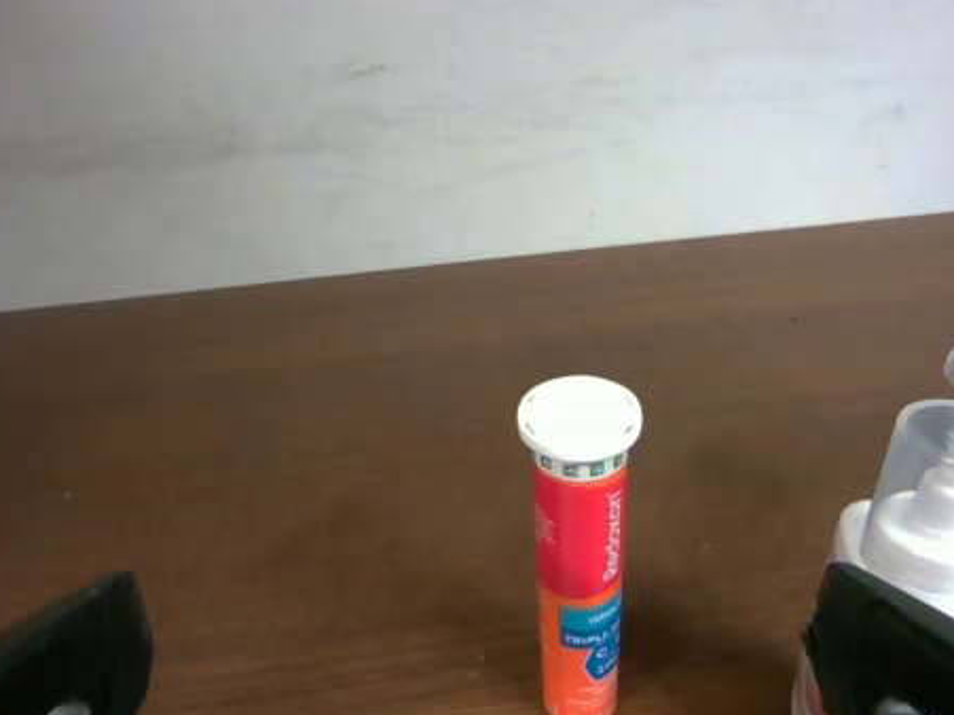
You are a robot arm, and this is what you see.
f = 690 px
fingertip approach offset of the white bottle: 3.0 inches
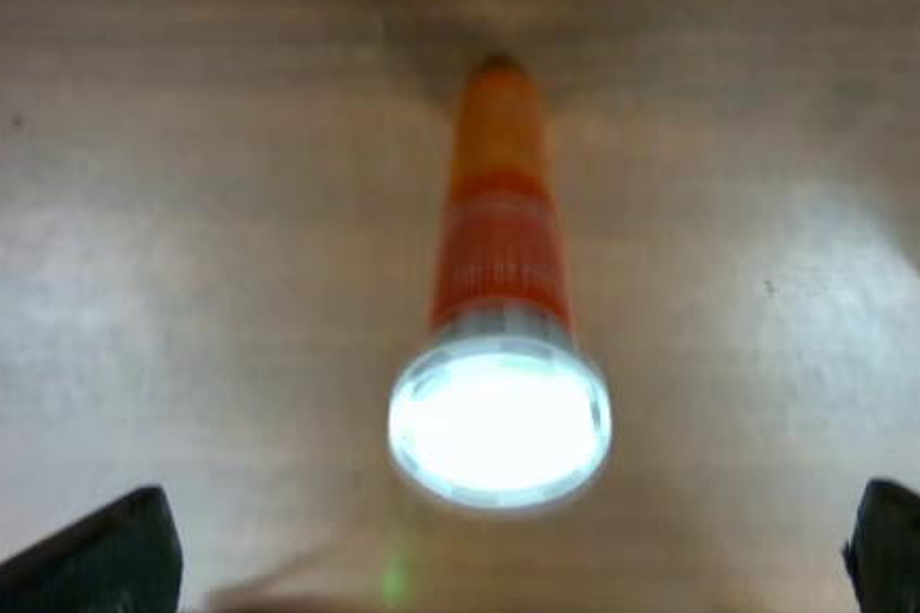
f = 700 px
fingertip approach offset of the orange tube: 1.9 inches
